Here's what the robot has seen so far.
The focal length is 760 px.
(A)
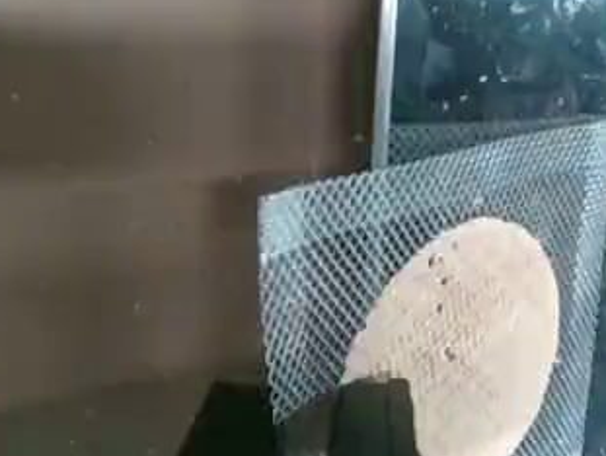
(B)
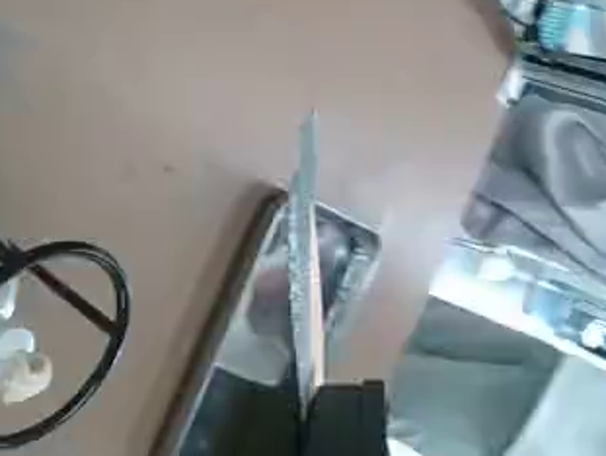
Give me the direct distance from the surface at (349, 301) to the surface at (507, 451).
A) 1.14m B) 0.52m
B
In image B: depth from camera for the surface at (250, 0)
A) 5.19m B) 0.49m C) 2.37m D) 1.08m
B
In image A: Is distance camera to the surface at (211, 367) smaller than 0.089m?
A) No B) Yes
A
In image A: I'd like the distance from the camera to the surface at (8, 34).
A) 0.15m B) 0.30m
A
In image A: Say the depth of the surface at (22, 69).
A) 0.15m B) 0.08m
A
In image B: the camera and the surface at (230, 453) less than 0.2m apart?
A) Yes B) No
A
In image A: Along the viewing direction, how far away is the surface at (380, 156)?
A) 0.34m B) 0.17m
B
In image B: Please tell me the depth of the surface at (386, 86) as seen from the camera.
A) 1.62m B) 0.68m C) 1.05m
B
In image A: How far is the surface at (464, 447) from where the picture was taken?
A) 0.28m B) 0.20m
B
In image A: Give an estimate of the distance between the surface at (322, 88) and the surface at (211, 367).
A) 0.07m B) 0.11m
A
